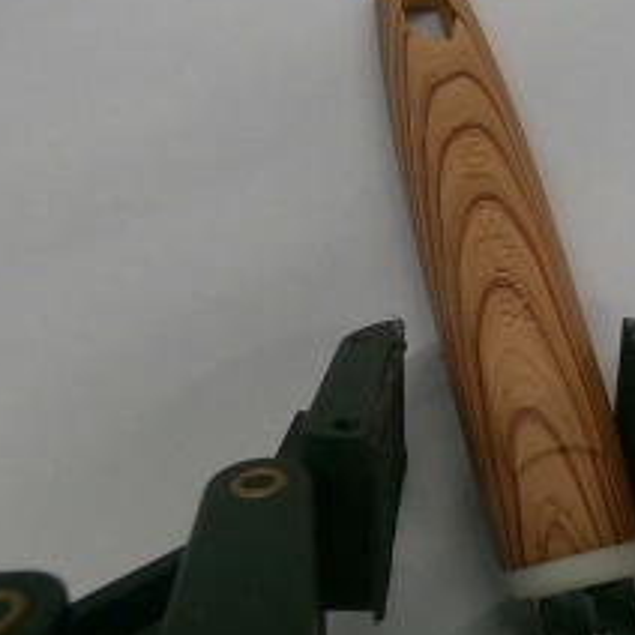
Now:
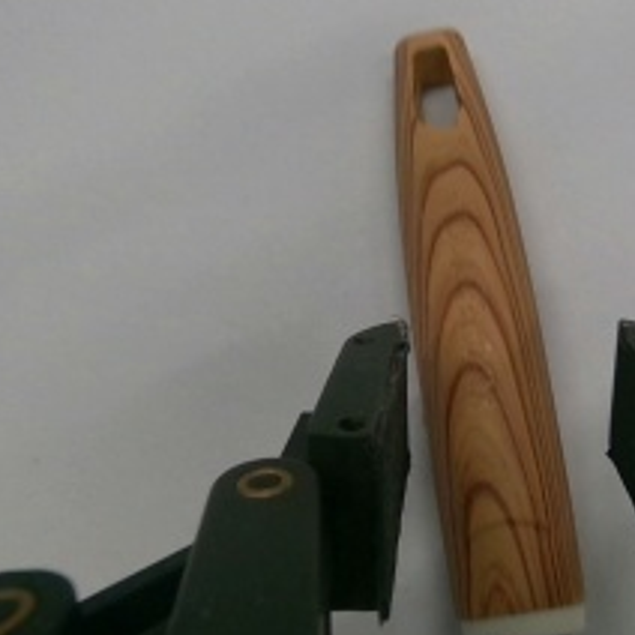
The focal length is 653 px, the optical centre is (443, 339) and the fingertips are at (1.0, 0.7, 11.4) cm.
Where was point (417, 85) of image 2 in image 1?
[405, 4]
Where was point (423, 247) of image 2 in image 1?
[430, 163]
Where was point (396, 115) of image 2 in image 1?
[384, 53]
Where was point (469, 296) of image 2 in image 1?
[489, 209]
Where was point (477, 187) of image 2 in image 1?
[485, 98]
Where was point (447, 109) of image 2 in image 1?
[441, 27]
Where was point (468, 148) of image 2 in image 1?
[470, 60]
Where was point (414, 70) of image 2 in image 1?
out of view
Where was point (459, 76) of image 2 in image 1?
out of view
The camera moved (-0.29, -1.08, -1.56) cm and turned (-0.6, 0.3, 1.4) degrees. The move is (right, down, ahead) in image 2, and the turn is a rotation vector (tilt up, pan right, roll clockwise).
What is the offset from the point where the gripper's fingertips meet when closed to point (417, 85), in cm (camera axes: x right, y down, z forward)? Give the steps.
Match in image 1: (405, 4)
Lens distortion: small
Corrected for the turn = (405, 4) rotated by (0.6, -0.3, -1.4) degrees = (393, -4)
Parallax in y = -4 - 85 = -89 px
Pixels from centre = -4 - 339 = -343 px
Depth = (focal length · move down - pixels from centre · move ahead) / parallax = (653 · (-1.08) - (-343) · (-1.56)) / (-89) = (-705.24 - 535.08) / (-89) = -1240.32 / (-89) = 13.9 cm
Right of the camera = (x - centre x) · depth / focal length = (417 - 443) · 13.9 / 653 = -0.6 cm
Down from the camera = (y - centre y) · depth / focal length = (85 - 339) · 13.9 / 653 = -5.4 cm
Offset = (right, down, depth) - fingertips = (-0.6, -5.4, 13.9) - (1.0, 0.7, 11.4) = (-1.6, -6.1, 2.5) cm
Between the fingers? no
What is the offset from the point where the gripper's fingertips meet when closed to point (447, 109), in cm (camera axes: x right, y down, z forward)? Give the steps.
Match in image 1: (441, 27)
Lens distortion: small
Corrected for the turn = (441, 27) rotated by (0.6, -0.3, -1.4) degrees = (430, 19)
Parallax in y = 19 - 109 = -90 px
Pixels from centre = 19 - 339 = -320 px
Depth = (focal length · move down - pixels from centre · move ahead) / parallax = (653 · (-1.08) - (-320) · (-1.56)) / (-90) = (-705.24 - 499.2) / (-90) = -1204.44 / (-90) = 13.4 cm
Right of the camera = (x - centre x) · depth / focal length = (447 - 443) · 13.4 / 653 = 0.1 cm
Down from the camera = (y - centre y) · depth / focal length = (109 - 339) · 13.4 / 653 = -4.7 cm
Offset = (right, down, depth) - fingertips = (0.1, -4.7, 13.4) - (1.0, 0.7, 11.4) = (-0.9, -5.4, 2.0) cm
Between the fingers? no
